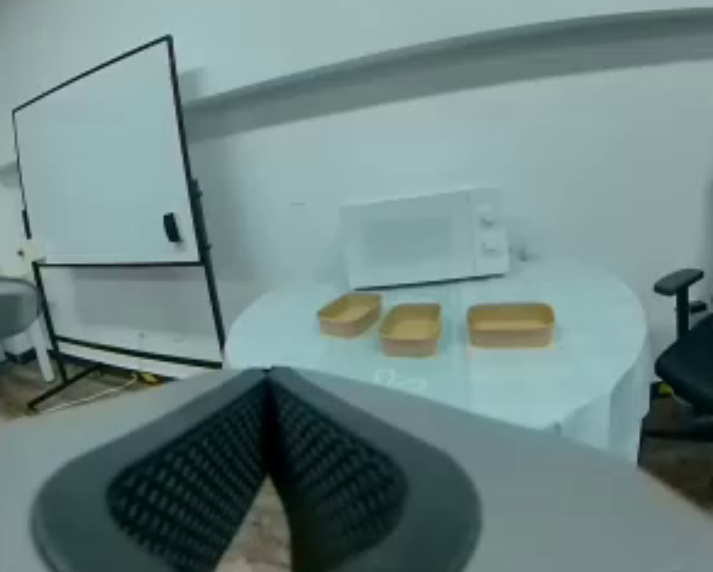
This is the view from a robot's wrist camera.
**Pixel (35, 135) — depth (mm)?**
1310

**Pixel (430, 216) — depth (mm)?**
1015

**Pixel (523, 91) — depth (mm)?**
1184

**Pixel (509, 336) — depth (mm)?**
702

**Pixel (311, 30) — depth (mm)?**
1095

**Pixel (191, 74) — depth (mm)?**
1222

